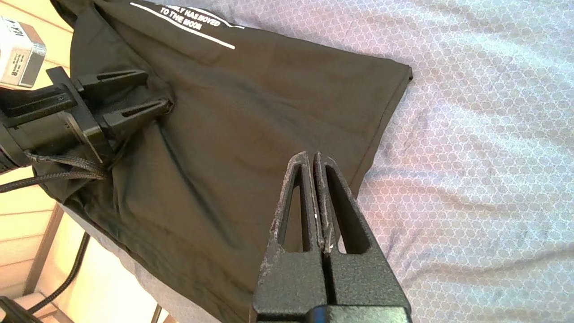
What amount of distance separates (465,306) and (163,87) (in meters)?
0.391

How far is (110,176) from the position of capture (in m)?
0.368

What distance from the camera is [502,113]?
241 mm

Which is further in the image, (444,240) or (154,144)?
(154,144)

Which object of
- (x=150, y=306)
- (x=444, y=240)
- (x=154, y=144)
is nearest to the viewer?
(x=444, y=240)

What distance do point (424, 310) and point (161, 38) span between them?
1.357 ft

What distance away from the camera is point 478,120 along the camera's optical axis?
0.247 m

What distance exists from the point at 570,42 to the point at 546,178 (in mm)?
110

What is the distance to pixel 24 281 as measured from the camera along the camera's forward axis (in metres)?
1.322

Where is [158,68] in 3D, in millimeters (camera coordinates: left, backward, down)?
(164, -369, -121)

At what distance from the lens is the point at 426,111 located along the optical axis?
0.858ft

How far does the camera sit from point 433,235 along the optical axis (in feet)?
0.823

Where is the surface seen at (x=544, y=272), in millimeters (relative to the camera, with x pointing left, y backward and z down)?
(-203, -223, 87)

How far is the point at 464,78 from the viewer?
252 mm

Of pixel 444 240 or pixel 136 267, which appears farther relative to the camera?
pixel 136 267

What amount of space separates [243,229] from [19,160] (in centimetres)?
23.2

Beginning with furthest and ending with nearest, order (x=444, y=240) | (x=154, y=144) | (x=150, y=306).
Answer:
(x=150, y=306) → (x=154, y=144) → (x=444, y=240)

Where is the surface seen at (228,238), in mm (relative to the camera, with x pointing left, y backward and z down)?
(61, -304, 80)

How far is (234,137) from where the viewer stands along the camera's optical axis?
1.037 ft

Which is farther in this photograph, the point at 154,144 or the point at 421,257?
the point at 154,144

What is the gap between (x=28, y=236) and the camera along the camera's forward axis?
125.2 cm

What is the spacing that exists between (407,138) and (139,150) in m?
0.308

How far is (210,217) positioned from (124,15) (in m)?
0.291
